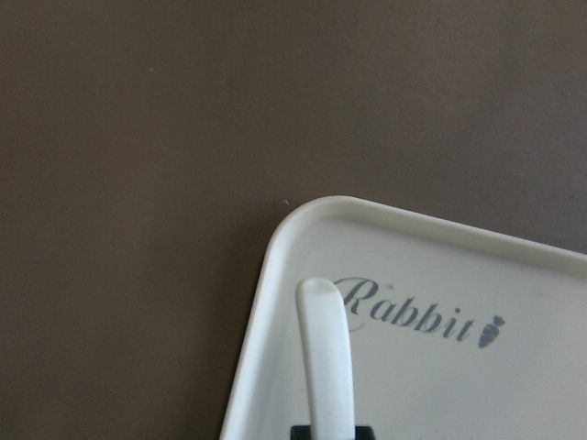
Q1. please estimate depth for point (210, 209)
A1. About 8.4 in

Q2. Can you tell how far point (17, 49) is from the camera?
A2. About 8.8 in

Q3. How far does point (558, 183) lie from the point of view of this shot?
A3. About 8.2 in

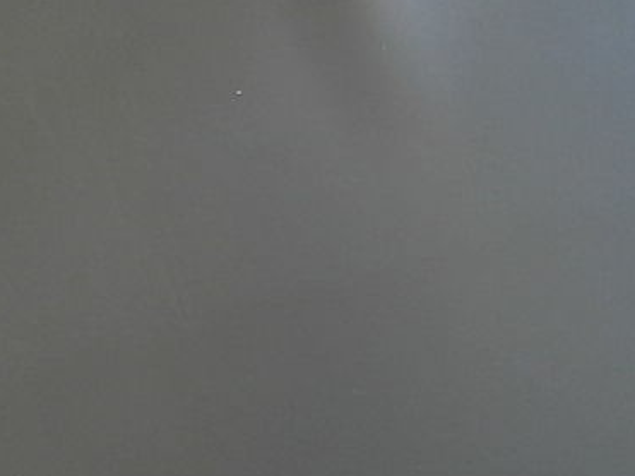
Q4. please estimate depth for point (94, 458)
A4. About 13.9 in

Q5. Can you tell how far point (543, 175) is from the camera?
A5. About 16.3 in

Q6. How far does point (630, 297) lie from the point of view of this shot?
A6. About 16.0 in

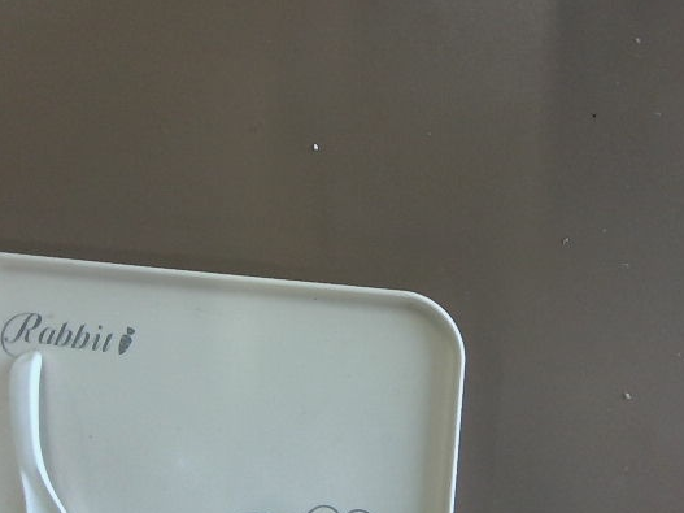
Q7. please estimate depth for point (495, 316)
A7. About 12.4 in

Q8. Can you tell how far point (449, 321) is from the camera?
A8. About 12.4 in

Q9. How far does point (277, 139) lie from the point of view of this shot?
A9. About 13.4 in

